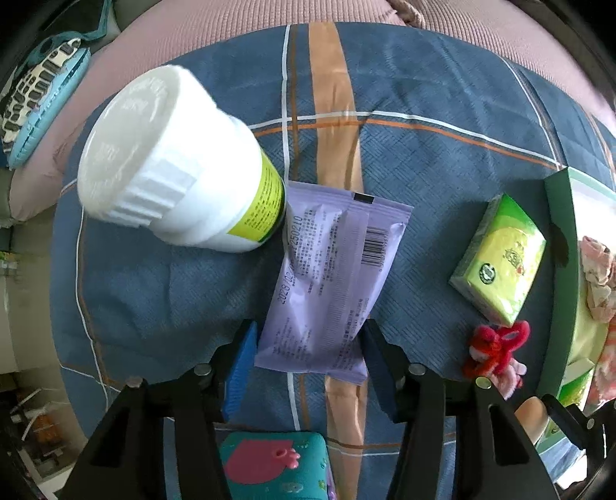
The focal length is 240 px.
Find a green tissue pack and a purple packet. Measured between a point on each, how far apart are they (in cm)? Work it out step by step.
Green tissue pack: pixel (495, 273), depth ≈ 9.2 cm
Purple packet: pixel (341, 240), depth ≈ 11.0 cm
Gap across the image ≈ 8.1 cm
Depth gap = 11.0 − 9.2 = 1.8 cm
Total distance = √(gap across the image² + depth gap²) = √(8.1² + 1.8²) = 8.3 cm
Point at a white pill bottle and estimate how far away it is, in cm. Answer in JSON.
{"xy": [165, 162], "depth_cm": 4.3}
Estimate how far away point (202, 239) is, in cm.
8.2
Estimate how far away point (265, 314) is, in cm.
12.8
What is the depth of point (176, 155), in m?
0.045
